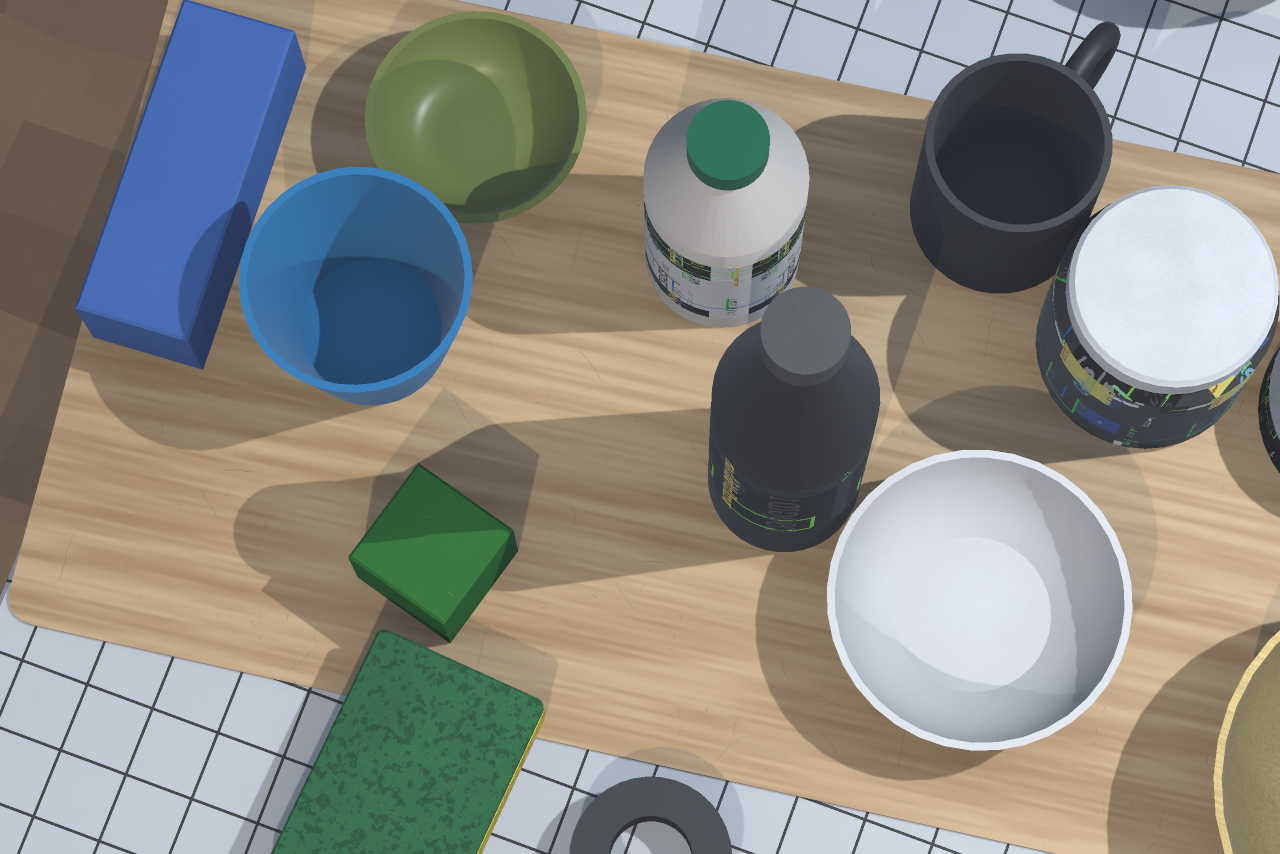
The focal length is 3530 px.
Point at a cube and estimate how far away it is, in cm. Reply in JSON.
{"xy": [434, 552], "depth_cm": 133.7}
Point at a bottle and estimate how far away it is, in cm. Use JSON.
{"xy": [724, 211], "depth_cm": 128.4}
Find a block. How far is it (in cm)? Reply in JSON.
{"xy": [192, 184], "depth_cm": 136.7}
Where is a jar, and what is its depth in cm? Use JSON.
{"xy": [1157, 316], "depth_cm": 130.2}
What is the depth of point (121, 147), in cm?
210.0
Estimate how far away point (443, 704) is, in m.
1.34
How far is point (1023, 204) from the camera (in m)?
1.41
